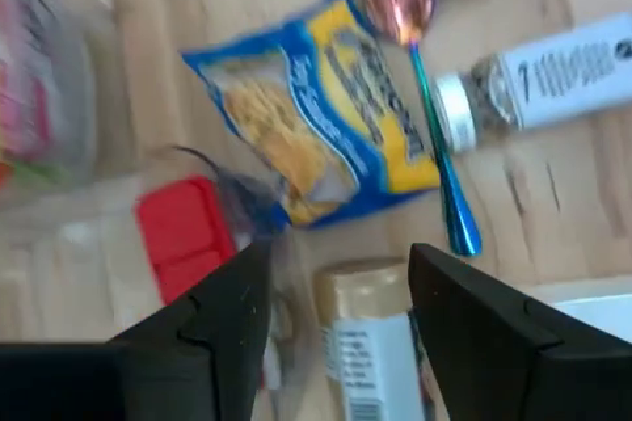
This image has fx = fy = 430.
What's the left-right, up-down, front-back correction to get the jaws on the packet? 4 mm left; 15 mm up; 142 mm forward
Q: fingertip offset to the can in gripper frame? 20 mm right; 91 mm down; 85 mm forward
